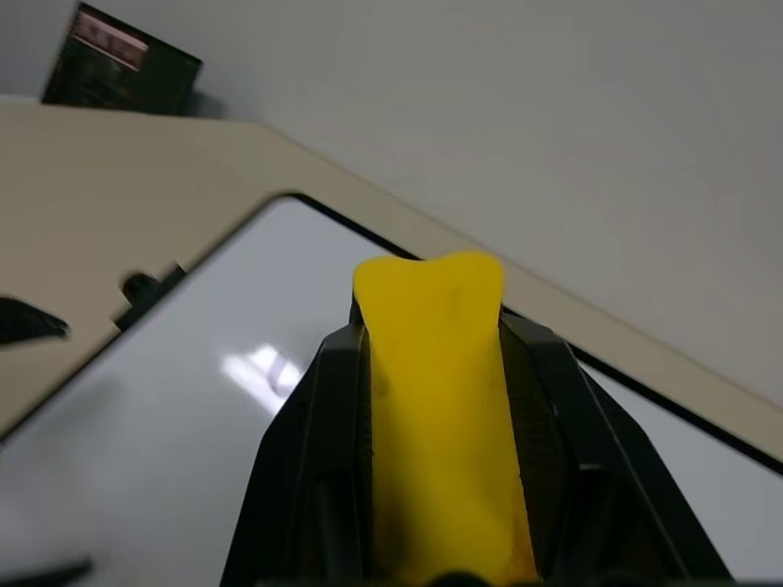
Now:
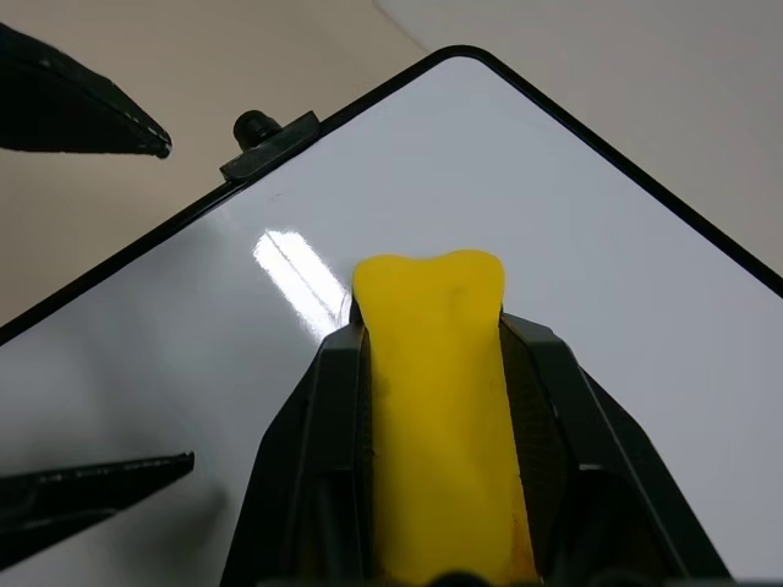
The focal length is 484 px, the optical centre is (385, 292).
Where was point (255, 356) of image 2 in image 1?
[167, 470]
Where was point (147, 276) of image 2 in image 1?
[76, 428]
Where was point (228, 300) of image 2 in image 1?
[141, 431]
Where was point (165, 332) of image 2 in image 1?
[95, 468]
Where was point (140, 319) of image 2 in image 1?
[73, 463]
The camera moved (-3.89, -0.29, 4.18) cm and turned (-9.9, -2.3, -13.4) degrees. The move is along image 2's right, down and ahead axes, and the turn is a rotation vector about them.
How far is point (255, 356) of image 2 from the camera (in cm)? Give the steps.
Match in image 1: (167, 470)
Lens distortion: small
Corrected for the turn = (167, 470) rotated by (9.9, 2.3, 13.4) degrees = (174, 329)
Disparity in x = 174 - 255 = -81 px
Pixels from centre = 174 - 385 = -211 px
Depth = (focal length × move right - pixels from centre × move ahead) / disparity = (484 × (-3.89) - (-211) × 4.18) / (-81) = (-1882.76 - (-881.98)) / (-81) = -1000.78 / (-81) = 12.4 cm
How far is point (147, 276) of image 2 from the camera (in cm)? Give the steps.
Match in image 1: (76, 428)
Lens distortion: small
Corrected for the turn = (76, 428) rotated by (9.9, 2.3, 13.4) degrees = (96, 271)
Disparity in x = 96 - 147 = -51 px
Pixels from centre = 96 - 385 = -289 px
Depth = (focal length × move right - pixels from centre × move ahead) / disparity = (484 × (-3.89) - (-289) × 4.18) / (-51) = (-1882.76 - (-1208.02)) / (-51) = -674.74 / (-51) = 13.2 cm
